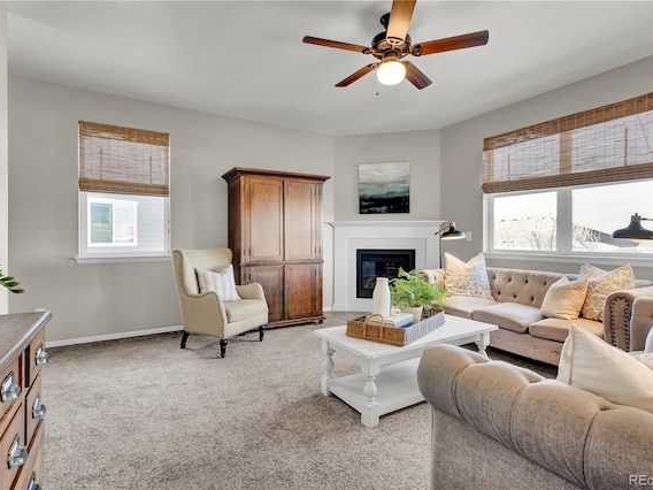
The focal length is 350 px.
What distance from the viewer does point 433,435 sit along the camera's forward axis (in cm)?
128

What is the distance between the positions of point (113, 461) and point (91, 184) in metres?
3.07

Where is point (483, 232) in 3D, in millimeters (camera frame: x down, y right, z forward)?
(-158, 2073, 4523)

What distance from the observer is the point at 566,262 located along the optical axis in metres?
3.70

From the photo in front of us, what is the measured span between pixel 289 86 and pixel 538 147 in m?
2.90

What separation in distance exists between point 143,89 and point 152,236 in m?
1.65

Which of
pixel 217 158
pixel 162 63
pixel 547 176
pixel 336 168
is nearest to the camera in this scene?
pixel 162 63

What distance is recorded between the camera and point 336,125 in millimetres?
5014

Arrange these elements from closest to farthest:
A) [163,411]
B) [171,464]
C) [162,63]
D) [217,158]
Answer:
1. [171,464]
2. [163,411]
3. [162,63]
4. [217,158]

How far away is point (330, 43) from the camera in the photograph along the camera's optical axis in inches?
90.1

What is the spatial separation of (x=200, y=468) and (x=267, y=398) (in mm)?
765

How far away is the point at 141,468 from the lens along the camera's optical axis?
1780 millimetres

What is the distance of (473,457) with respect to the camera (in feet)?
3.66

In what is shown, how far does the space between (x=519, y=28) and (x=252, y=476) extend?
11.4 ft

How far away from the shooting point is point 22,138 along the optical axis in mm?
3592

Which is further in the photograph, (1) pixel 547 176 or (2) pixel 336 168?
(2) pixel 336 168

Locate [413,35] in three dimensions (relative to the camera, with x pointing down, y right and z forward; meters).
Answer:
(-1.67, 0.69, 2.75)

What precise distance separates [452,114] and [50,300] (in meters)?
5.16

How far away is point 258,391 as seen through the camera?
2620 mm

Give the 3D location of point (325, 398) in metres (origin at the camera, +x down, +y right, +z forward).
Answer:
(1.10, 0.00, 2.48)

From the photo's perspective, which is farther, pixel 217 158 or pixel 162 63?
pixel 217 158

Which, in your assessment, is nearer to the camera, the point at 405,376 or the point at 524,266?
the point at 405,376

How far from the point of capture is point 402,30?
84.9 inches
